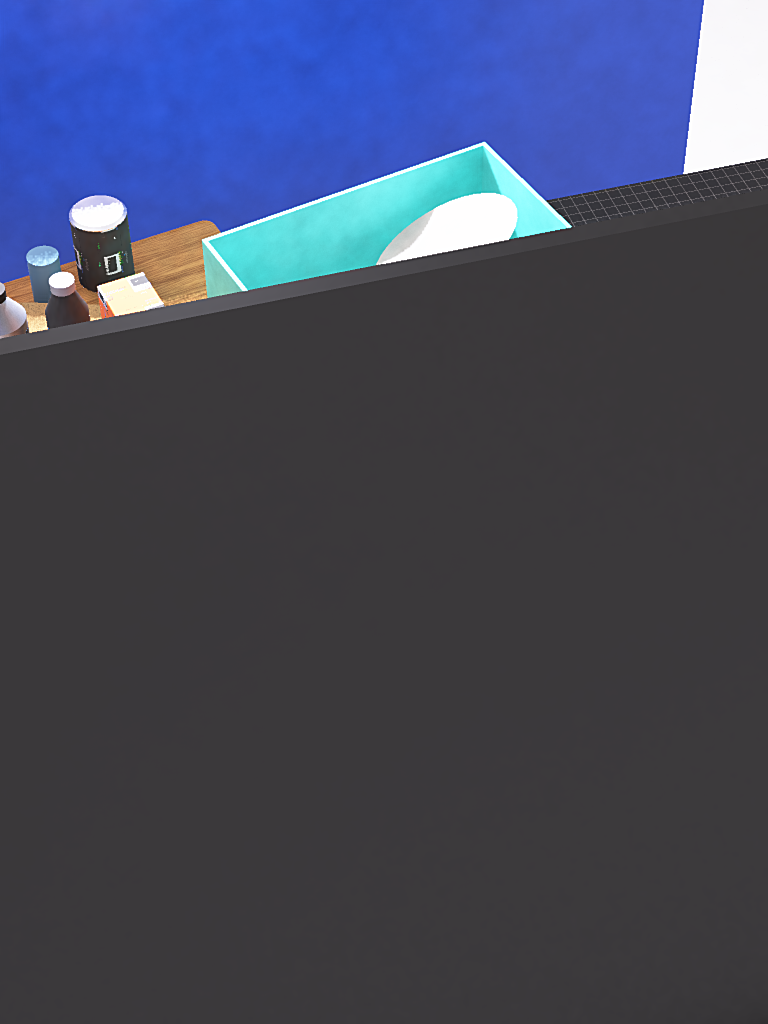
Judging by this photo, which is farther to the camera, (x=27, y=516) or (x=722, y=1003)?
(x=722, y=1003)

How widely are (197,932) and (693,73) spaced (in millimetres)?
1561

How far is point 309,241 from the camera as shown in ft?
8.054

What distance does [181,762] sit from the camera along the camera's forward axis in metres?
2.018

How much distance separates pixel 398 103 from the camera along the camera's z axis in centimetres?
291.0

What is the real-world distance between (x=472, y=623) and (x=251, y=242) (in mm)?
656

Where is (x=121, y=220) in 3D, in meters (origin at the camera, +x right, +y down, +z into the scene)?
(-0.335, -0.372, 2.503)

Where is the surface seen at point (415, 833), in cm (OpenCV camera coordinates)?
(3.6, 36.6, 223.3)

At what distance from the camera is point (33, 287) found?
2.533 m

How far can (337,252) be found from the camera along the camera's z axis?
98.08 inches

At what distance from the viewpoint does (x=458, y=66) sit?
9.498 feet

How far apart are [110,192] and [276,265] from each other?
52.3cm

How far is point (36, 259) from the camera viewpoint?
2.507 metres

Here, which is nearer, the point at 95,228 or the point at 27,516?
the point at 27,516

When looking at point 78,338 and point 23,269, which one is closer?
point 78,338

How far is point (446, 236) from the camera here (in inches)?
96.35

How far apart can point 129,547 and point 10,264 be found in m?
1.246

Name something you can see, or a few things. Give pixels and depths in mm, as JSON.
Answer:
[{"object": "cylinder", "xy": [42, 270], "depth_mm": 2504}]
